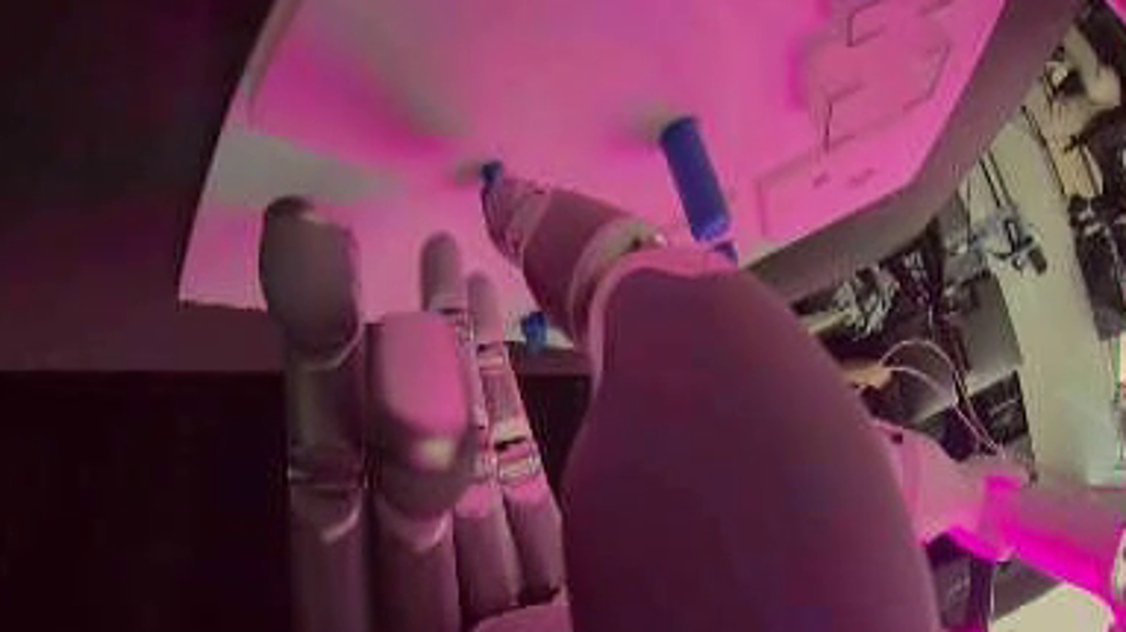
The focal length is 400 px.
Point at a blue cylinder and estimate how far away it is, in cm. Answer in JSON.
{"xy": [683, 142], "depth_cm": 13.7}
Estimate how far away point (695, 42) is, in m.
0.114
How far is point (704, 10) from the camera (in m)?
0.103
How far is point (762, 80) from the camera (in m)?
0.139
